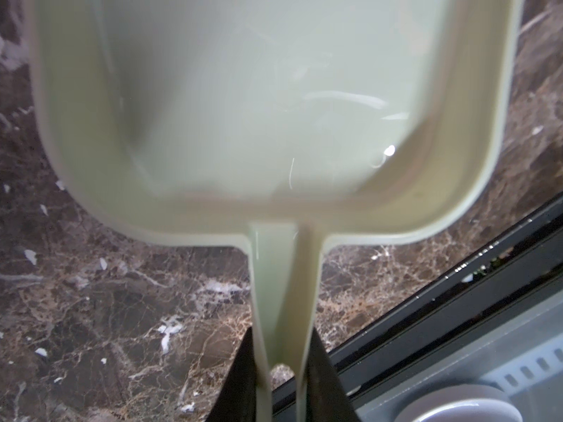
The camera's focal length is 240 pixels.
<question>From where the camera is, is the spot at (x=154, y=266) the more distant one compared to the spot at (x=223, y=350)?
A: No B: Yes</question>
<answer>A</answer>
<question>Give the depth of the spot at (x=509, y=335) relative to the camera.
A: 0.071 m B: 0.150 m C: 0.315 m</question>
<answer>B</answer>
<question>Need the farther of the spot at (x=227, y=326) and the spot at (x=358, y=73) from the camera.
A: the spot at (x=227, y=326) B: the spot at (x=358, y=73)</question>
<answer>A</answer>
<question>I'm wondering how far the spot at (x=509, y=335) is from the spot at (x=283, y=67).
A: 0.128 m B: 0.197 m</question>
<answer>B</answer>
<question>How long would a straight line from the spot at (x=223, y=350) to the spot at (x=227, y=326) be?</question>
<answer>0.020 m</answer>
